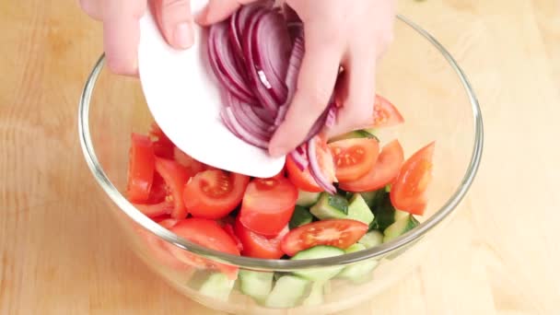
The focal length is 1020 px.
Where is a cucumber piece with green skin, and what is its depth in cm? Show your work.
Pixel: (322, 270)
Edges: (294, 272), (344, 253)
Size in the image = sqrt((344 - 294)^2 + (272 - 253)^2) = 53 px
Physical size ≈ 3.0 cm
Depth = focal length * physical size / size in the image = 1020 * 3.0 / 53 = 57.7 cm
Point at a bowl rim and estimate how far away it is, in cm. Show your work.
Pixel: (285, 263)
Edges: (105, 192), (472, 180)
Size in the image = sqrt((472 - 105)^2 + (192 - 180)^2) = 367 px
Physical size ≈ 20.7 cm
Depth = focal length * physical size / size in the image = 1020 * 20.7 / 367 = 57.5 cm
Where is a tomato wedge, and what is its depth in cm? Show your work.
Pixel: (323, 235)
Edges: (282, 242), (368, 227)
Size in the image = sqrt((368 - 282)^2 + (242 - 227)^2) = 87 px
Physical size ≈ 5.4 cm
Depth = focal length * physical size / size in the image = 1020 * 5.4 / 87 = 63.3 cm
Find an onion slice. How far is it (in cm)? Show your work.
Pixel: (317, 168)
Edges: (308, 141), (329, 192)
Size in the image = sqrt((329 - 308)^2 + (192 - 141)^2) = 55 px
Physical size ≈ 3.5 cm
Depth = focal length * physical size / size in the image = 1020 * 3.5 / 55 = 64.9 cm
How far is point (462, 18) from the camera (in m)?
0.851
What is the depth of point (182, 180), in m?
0.640
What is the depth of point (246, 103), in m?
0.629
